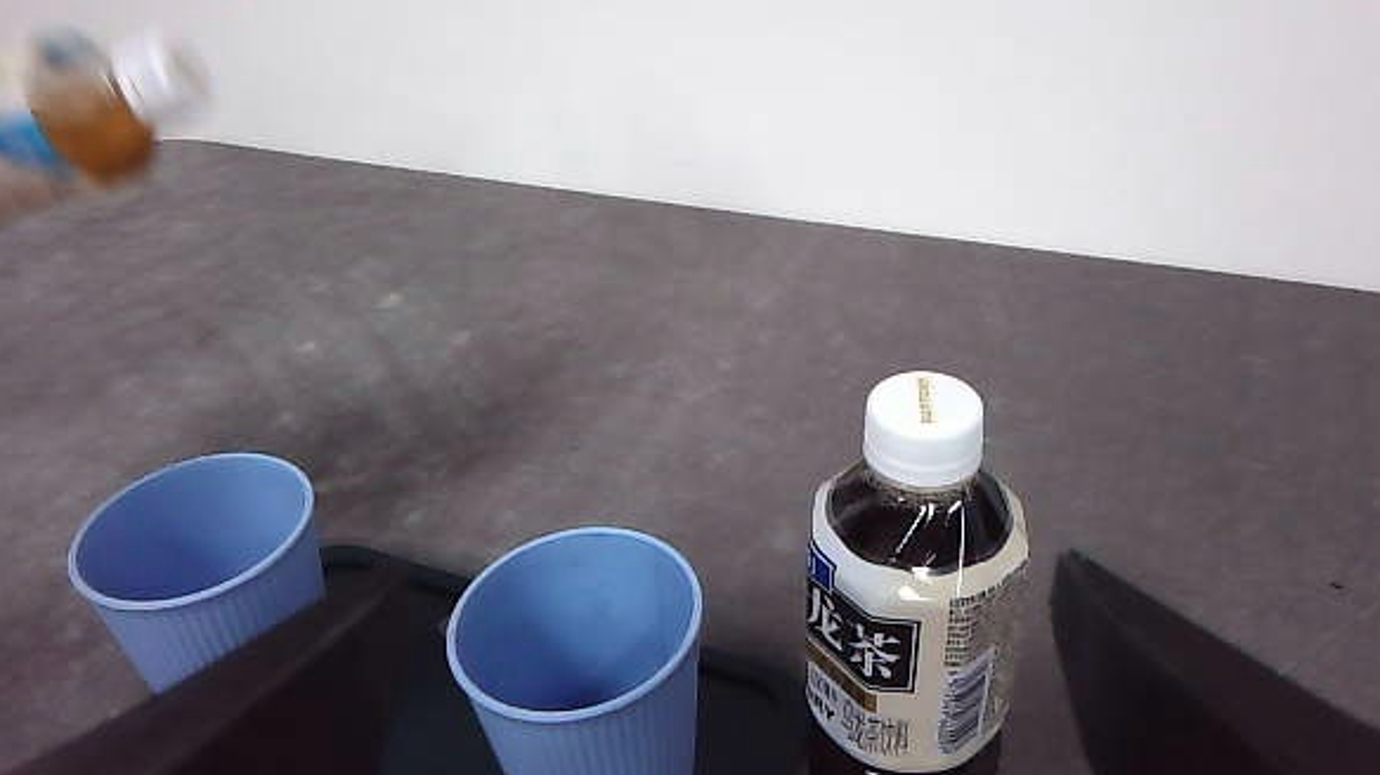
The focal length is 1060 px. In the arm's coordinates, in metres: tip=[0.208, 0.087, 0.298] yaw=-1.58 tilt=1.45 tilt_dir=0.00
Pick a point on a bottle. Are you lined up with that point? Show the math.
Bottle: at (918, 535)
Where the gripper would land if lowered straight down: below the picture
Gap right in the picture ≈ 0.040 m
Gap up in the picture ≈ 0.124 m
Picture right, in the arm's axes = (cos(yaw), sin(yaw)) = (cos(-1.58), sin(-1.58)) = (-0.009, -1.000)
Picture up, in the arm's axes = (-sin(yaw), cos(yaw)) = (1.000, -0.009)
Move = gap right * picture right + gap up * picture up = 0.040 * (-0.009, -1.000) + 0.124 * (1.000, -0.009) = (0.124, -0.041) m
Target = tip + move = (0.208, 0.087) + (0.124, -0.041) = (0.332, 0.046) m
Length of the move = sqrt(0.124^2 + (-0.041)^2) = 0.131 m
Lined up (within 0.02 m)? 0.131 >= 0.02, so no
